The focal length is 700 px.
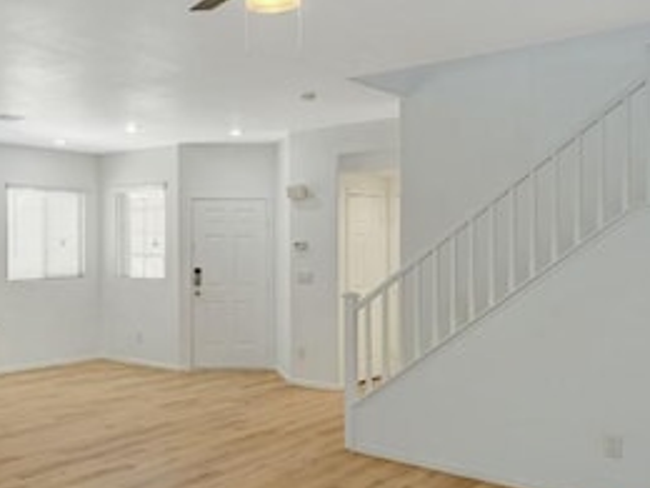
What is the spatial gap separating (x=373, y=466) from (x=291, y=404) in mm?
1825

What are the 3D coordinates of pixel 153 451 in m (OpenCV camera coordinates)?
(-1.24, 1.49, 4.87)

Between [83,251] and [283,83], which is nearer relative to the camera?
[283,83]

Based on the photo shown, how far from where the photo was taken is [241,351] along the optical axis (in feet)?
27.3

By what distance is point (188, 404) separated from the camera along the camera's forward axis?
6.41 meters

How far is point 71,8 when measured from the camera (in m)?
3.42

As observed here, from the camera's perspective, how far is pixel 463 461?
490cm

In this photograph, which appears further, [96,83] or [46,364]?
[46,364]

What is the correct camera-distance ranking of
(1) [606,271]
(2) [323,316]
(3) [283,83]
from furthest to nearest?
(2) [323,316] → (3) [283,83] → (1) [606,271]

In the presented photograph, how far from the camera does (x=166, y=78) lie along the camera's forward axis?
495 centimetres

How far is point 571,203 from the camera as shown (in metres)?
5.05

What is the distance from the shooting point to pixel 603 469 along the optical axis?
452 cm

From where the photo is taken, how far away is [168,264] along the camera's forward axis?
8193 millimetres

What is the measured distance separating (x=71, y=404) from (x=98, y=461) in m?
1.74

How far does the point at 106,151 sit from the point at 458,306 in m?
5.00

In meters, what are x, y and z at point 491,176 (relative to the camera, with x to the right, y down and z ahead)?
(1.07, -0.47, 5.33)

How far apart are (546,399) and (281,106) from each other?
3110 millimetres

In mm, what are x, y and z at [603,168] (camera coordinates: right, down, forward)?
(1525, -434, 4632)

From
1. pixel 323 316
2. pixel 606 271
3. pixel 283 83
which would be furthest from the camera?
pixel 323 316

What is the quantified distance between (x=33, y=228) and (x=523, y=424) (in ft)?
19.0

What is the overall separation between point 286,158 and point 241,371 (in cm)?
251

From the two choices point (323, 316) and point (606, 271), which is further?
point (323, 316)

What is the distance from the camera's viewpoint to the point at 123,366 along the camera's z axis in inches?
320
